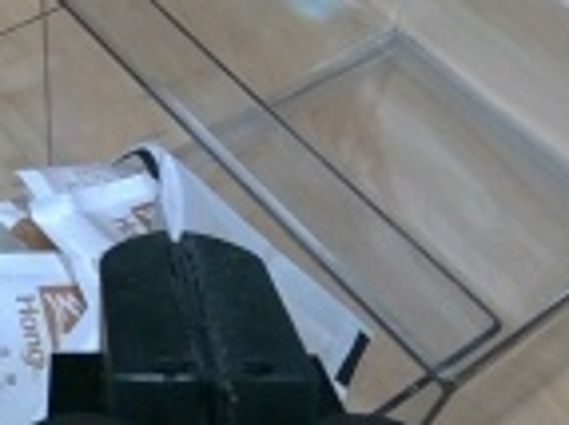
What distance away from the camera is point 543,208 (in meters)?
0.368

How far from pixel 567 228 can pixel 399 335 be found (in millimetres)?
196

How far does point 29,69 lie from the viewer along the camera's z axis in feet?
0.841

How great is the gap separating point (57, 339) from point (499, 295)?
0.176 m

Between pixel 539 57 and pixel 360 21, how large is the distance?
2.87 inches

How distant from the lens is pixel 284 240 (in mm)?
201

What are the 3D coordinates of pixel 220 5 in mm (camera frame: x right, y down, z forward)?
(-23, -73, 311)

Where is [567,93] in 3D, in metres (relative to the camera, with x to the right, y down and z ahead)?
(0.109, -0.047, 0.378)

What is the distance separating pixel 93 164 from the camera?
281 millimetres

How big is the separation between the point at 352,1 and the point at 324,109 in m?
0.045

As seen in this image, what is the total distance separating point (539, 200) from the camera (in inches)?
14.60

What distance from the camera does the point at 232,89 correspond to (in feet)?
0.749

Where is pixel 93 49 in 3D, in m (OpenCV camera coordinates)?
(-0.053, -0.045, 0.235)

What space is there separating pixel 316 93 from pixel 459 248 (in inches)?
3.61

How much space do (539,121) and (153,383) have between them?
34.1 cm

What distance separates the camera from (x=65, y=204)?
0.259 meters

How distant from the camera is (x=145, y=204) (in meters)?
0.268

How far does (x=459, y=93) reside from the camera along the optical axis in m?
0.402
